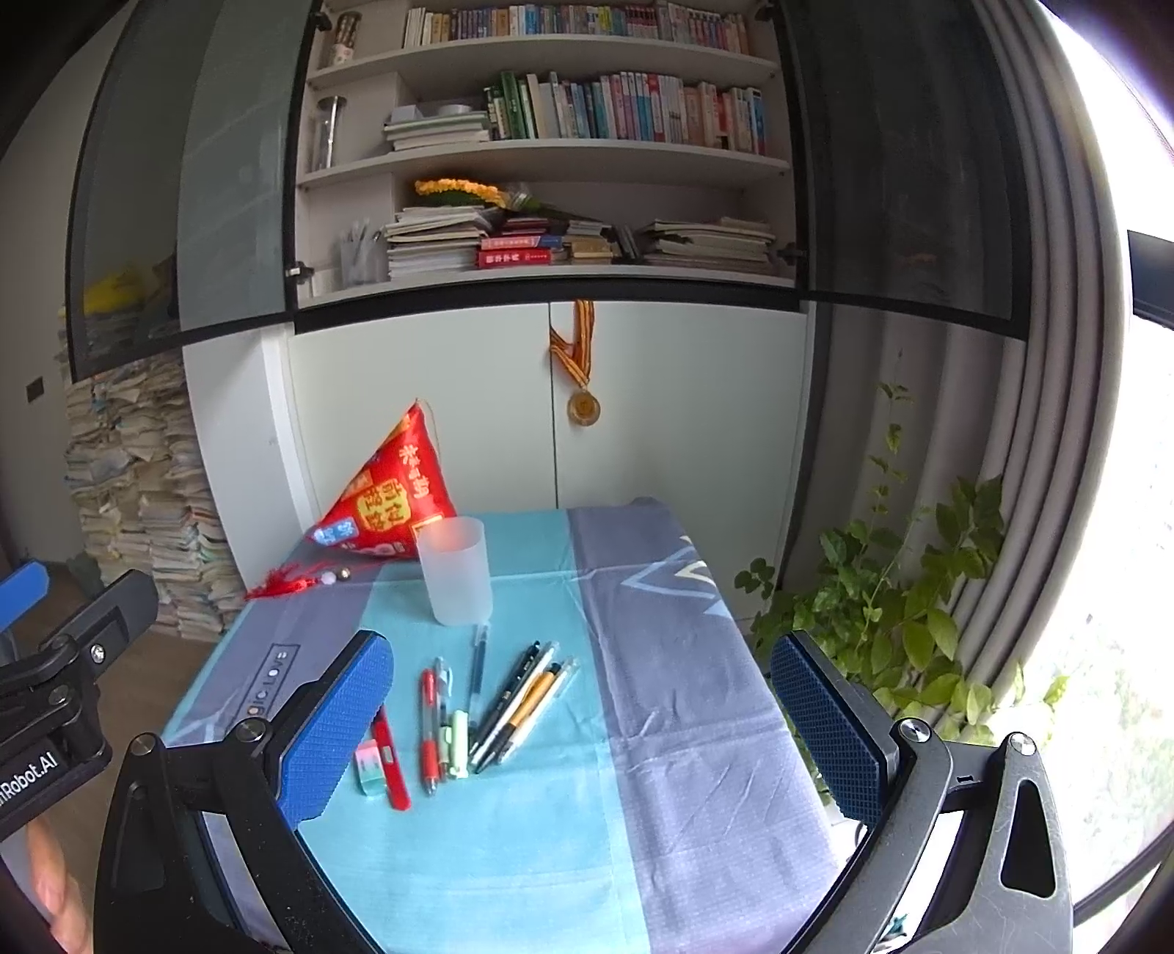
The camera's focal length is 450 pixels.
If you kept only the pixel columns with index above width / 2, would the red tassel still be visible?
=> no
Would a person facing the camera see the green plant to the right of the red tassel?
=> no
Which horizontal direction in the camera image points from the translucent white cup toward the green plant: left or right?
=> right
